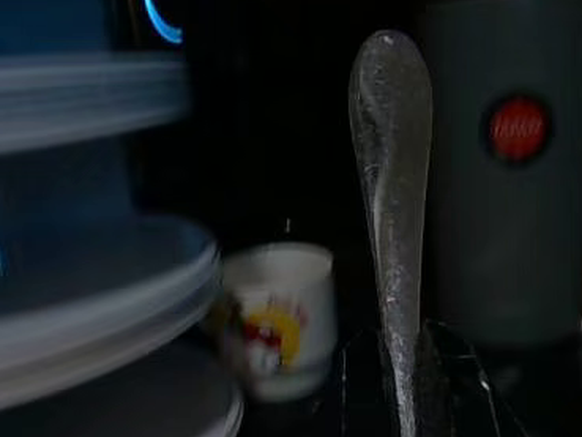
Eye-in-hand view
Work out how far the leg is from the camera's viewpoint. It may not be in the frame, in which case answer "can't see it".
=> can't see it
Where in the image do you see the slim metal utensil handle, and how far from the camera (in centimeters)? It may not be in the frame, in which case answer "can't see it".
=> (391, 183), 10.2 centimetres
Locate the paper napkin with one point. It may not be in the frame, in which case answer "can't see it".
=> can't see it
